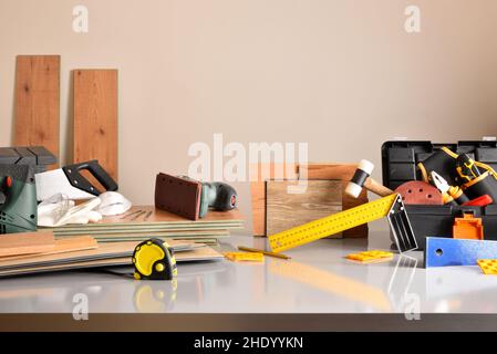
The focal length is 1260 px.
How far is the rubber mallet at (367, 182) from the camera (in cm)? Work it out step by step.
Edge pixels: (345, 191), (393, 191)
True span parallel to the image plane ≈ 10.4 cm
Span in pixels = 393 − 345 = 48 px
Distance = focal length × true span ÷ span in pixels = 1260 × 10.4 ÷ 48 = 273.0 cm
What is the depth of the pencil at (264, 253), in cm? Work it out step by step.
Edge pixels: (237, 247), (290, 258)
True span parallel to the image plane ≈ 11.3 cm
Span in pixels = √((290 − 237)² + (258 − 247)²) = 54 px
Distance = focal length × true span ÷ span in pixels = 1260 × 11.3 ÷ 54 = 263.7 cm
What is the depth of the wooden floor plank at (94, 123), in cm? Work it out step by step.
Edge pixels: (114, 68), (114, 179)
True span parallel to the image plane ≈ 36.1 cm
Span in pixels = 179 − 68 = 111 px
Distance = focal length × true span ÷ span in pixels = 1260 × 36.1 ÷ 111 = 409.8 cm
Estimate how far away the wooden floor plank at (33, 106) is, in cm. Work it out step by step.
Edge pixels: (58, 55), (56, 157)
True span parallel to the image plane ≈ 33.6 cm
Span in pixels = √((58 − 56)² + (157 − 55)²) = 102 px
Distance = focal length × true span ÷ span in pixels = 1260 × 33.6 ÷ 102 = 415.1 cm
